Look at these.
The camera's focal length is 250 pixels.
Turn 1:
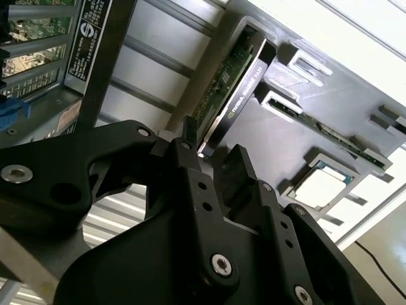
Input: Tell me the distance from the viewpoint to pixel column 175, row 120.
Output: The depth is 244 mm.
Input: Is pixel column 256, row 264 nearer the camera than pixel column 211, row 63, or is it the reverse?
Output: I'd say pixel column 256, row 264.
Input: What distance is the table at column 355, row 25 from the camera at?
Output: Roughly 204 mm from the viewpoint.
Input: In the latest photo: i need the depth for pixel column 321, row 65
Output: 193 mm or so.
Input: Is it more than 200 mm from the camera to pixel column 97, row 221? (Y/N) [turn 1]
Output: Y
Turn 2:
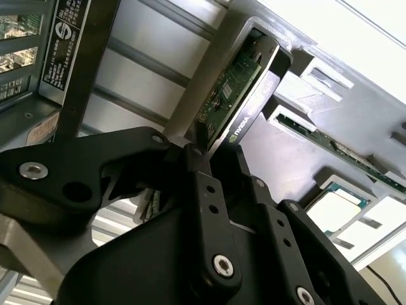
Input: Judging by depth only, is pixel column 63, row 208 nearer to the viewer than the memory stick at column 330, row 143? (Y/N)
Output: Y
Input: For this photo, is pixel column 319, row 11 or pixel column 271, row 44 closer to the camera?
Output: Pixel column 271, row 44, it seems.
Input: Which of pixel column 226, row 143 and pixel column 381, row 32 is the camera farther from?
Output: Pixel column 381, row 32 sits farther back.
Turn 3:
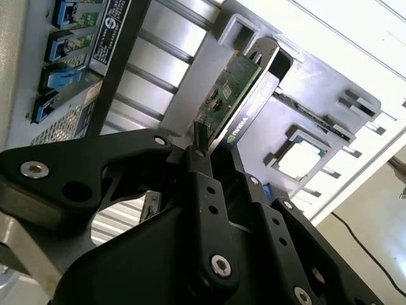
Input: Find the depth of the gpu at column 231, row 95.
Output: Depth: 135 mm.
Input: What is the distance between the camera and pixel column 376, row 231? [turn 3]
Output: About 1599 mm.
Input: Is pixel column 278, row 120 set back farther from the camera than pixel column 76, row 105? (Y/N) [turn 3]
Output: Y
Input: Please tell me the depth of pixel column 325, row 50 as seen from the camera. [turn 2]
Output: Close to 180 mm.
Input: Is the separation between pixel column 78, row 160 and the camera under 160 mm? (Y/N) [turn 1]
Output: Y
